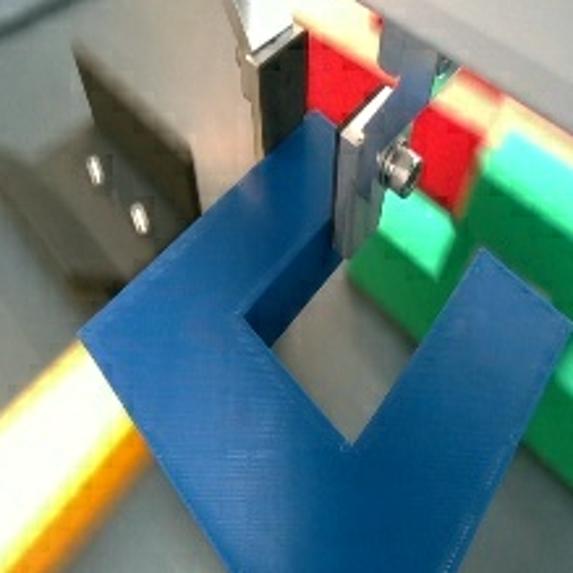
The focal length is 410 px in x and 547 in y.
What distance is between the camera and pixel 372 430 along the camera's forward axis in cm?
10.9

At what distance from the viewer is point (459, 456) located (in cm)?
10.6

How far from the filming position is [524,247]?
16.1cm

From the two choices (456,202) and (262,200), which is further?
(456,202)

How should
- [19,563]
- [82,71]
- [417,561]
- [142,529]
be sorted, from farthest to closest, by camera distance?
[82,71], [142,529], [19,563], [417,561]

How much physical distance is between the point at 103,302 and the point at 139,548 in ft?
0.36

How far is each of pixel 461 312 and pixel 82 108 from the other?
1.045 ft

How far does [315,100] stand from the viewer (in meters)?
0.32

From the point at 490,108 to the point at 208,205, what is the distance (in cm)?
19.0

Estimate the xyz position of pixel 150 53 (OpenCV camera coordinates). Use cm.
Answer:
(-12.2, -15.7, 36.4)

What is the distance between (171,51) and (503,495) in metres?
0.36

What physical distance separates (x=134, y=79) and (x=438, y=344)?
1.050ft

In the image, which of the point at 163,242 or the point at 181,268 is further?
the point at 163,242

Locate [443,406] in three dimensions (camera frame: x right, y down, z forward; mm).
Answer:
(43, 25, 111)

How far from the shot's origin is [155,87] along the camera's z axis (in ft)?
1.12

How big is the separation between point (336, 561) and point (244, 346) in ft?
0.16

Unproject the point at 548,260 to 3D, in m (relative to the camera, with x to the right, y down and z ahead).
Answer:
(0.102, -0.008, 0.156)

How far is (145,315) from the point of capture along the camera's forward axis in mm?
123

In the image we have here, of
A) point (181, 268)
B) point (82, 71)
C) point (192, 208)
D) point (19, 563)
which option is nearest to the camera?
point (181, 268)

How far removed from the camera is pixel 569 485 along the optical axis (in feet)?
0.66

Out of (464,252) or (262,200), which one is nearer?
(262,200)

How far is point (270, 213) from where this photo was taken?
5.54 inches

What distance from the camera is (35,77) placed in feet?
1.13
